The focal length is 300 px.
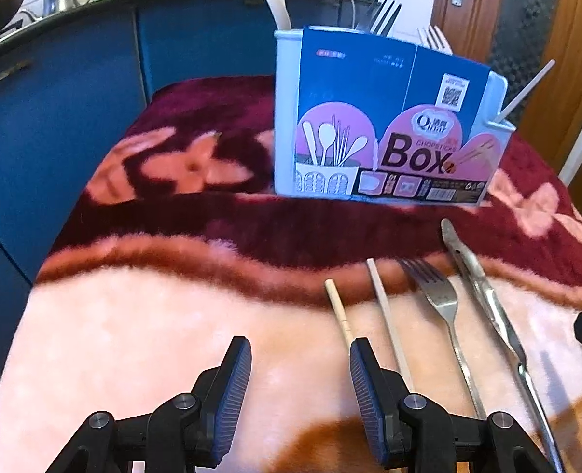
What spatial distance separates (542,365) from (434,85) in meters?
0.18

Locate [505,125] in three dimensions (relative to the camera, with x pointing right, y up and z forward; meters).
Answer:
(0.175, 0.098, 0.188)

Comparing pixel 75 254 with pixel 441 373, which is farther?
pixel 75 254

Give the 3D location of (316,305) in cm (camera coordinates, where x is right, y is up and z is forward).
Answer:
(1.3, -3.5, 14.9)

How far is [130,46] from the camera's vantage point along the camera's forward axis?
0.40 metres

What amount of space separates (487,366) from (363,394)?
3.52 inches

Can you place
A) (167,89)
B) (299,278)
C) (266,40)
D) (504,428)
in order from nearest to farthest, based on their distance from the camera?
(504,428) < (299,278) < (167,89) < (266,40)

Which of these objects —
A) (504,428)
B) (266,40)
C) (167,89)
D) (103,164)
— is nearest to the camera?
(504,428)

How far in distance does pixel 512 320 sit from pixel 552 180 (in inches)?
11.45

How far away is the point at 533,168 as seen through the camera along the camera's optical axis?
0.963ft

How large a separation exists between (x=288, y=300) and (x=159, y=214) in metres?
0.11

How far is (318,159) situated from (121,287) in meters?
0.15

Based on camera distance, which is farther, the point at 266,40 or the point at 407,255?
the point at 266,40

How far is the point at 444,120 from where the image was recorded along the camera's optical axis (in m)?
0.17

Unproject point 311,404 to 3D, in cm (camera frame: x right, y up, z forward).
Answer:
(0.8, -7.2, 11.4)

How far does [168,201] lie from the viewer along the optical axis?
20.7 centimetres

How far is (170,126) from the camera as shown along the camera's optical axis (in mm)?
298

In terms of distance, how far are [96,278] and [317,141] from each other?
165mm

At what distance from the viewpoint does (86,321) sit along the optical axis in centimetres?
13.6

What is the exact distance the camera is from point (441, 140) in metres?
0.18

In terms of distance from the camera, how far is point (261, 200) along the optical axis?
206mm

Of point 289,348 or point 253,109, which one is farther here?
point 253,109

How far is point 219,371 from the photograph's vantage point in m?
0.09
